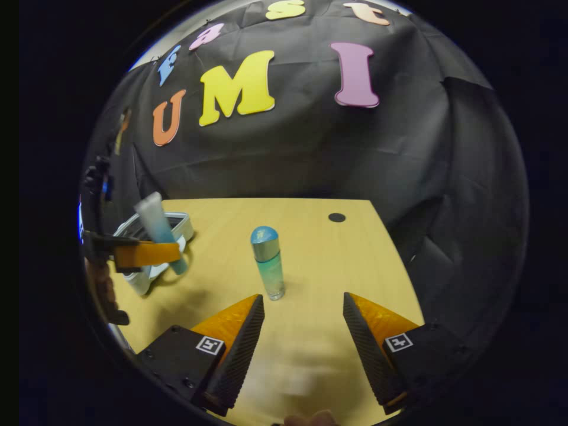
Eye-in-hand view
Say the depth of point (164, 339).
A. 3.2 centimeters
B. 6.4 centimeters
B.
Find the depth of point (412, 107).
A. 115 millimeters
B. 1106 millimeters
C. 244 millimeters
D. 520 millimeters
D.
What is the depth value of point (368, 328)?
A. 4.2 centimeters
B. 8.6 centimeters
B.
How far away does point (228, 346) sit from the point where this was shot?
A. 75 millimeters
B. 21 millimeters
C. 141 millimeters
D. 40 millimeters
A.
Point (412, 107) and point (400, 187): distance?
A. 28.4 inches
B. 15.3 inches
B.
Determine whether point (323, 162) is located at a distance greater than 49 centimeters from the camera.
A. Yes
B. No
A.
